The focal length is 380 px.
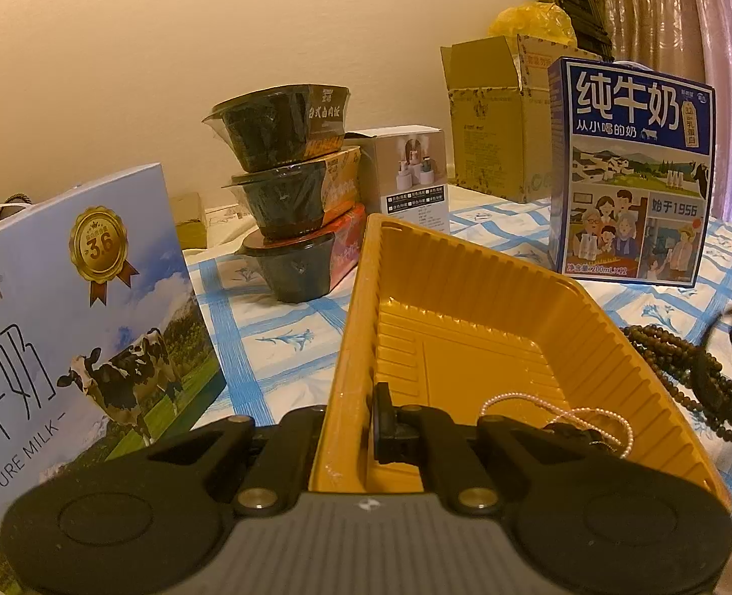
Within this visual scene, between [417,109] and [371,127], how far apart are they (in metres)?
0.18

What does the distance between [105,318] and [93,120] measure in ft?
2.99

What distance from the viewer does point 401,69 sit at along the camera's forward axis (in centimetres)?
106.3

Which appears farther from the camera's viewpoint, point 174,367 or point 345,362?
point 174,367

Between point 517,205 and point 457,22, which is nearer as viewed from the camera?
point 517,205

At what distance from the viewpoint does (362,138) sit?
1.659 ft

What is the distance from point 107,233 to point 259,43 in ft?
3.14

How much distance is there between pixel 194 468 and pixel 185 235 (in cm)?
67.5

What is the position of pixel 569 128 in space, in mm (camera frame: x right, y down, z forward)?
(236, -196, 358)

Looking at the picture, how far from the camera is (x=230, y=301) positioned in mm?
475

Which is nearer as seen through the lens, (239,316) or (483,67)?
(239,316)

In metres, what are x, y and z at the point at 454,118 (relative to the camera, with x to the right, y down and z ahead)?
(0.235, -0.480, 0.906)

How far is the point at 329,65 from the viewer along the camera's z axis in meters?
0.97

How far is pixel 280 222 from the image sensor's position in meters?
0.42

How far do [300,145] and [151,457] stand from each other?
0.38m

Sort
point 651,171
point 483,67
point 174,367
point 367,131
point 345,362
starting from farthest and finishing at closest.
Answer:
point 483,67 → point 367,131 → point 651,171 → point 174,367 → point 345,362

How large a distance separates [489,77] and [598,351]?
746 mm

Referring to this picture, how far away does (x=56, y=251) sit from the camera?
0.515 feet

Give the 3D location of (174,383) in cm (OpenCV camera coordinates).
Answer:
(-14.6, 6.5, 25.5)

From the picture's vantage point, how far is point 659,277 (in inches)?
15.43

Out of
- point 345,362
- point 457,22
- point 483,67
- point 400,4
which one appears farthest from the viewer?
point 457,22

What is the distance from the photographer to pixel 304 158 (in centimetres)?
40.0

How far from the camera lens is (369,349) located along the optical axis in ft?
0.47
